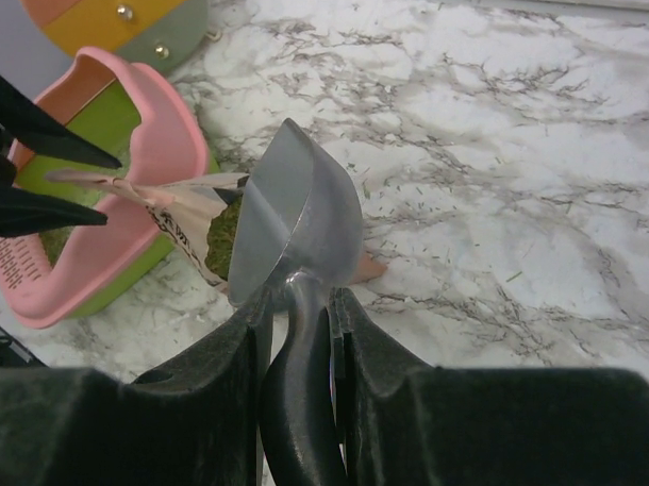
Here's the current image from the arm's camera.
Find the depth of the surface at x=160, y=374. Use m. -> 0.073 m
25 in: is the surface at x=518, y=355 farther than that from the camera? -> No
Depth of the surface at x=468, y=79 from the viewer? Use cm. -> 51.9 cm
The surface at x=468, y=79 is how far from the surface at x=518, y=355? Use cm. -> 33.3 cm
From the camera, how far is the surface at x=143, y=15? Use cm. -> 59.1 cm
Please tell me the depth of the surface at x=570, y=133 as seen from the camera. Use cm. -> 45.9 cm
